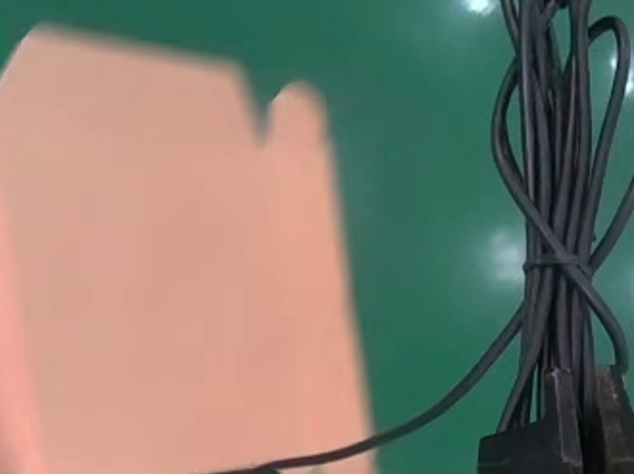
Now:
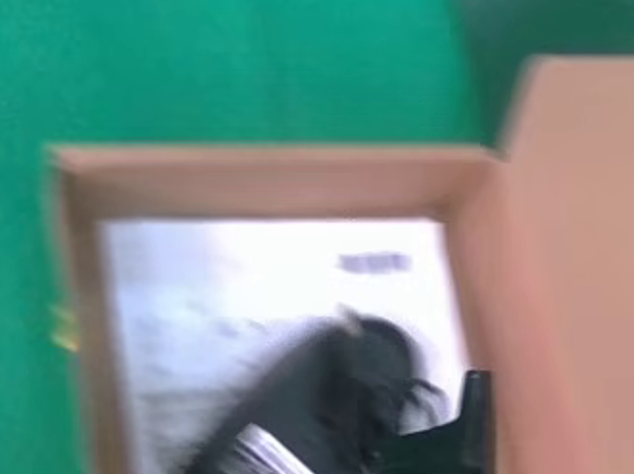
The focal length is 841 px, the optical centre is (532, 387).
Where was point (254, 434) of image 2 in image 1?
out of view
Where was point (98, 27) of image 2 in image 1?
out of view
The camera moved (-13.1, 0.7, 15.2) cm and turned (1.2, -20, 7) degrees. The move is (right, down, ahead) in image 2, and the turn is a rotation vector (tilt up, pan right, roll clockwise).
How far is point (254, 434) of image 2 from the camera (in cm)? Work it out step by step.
In image 1: out of view, so can't triangulate
Depth ≈ 32.5 cm
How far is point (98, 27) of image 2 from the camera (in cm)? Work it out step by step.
In image 1: out of view, so can't triangulate
Depth ≈ 35.1 cm
